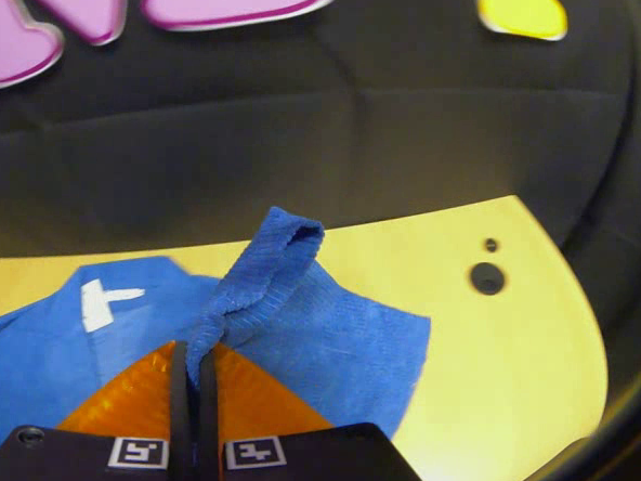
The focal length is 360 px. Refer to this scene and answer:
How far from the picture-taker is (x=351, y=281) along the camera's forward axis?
0.429m

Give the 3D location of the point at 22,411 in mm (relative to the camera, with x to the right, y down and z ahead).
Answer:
(-300, 246, 242)

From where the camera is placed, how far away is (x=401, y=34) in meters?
0.267

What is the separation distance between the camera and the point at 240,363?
12.6 centimetres

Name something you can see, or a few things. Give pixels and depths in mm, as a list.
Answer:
- small white tag [100, 301]: 383 mm

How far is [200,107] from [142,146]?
3.20 inches

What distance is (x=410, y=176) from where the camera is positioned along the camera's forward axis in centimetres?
43.1

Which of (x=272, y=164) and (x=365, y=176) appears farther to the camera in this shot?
(x=365, y=176)

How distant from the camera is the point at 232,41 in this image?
0.239 metres

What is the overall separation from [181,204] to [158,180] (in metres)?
0.049

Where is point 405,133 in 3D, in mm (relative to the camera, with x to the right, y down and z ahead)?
(104, -128, 370)

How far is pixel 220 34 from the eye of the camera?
0.230m

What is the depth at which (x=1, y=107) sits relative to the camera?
21.2 centimetres

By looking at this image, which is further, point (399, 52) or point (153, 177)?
point (153, 177)

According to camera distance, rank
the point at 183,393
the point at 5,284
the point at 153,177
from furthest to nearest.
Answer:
the point at 5,284 > the point at 153,177 > the point at 183,393

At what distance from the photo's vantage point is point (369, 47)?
272 mm

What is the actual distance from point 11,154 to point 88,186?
0.352 feet

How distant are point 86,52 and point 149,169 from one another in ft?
0.534
